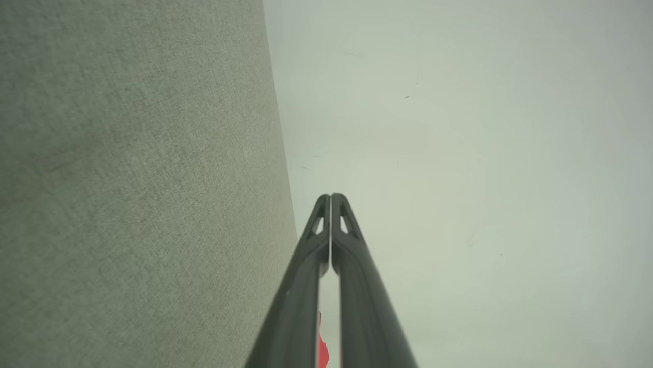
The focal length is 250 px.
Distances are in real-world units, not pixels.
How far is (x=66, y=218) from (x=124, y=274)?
0.049 m

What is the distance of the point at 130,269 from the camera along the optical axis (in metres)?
0.150

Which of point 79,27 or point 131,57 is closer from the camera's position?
point 79,27

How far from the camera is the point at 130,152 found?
147 mm

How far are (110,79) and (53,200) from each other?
0.237 feet

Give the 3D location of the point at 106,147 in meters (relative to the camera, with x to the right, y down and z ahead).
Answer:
(-0.124, -0.027, 0.133)

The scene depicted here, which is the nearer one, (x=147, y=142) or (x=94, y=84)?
(x=94, y=84)

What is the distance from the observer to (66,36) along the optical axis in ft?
0.360

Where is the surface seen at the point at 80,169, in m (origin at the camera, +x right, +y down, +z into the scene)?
(-0.127, -0.013, 0.121)

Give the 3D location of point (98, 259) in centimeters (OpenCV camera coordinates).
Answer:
(-12.7, 3.6, 13.1)

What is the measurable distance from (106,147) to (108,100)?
0.088 ft

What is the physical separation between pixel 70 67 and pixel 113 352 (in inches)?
6.27

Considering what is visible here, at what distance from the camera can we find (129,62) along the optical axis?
0.142 metres

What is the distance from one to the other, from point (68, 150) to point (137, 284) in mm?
90

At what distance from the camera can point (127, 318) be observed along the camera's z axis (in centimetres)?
14.8

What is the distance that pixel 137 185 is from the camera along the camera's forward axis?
152mm

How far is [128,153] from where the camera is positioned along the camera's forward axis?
146 millimetres

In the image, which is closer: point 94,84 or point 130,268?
point 94,84

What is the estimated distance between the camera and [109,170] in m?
0.135

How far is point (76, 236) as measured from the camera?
120mm

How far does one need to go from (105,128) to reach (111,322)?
113mm
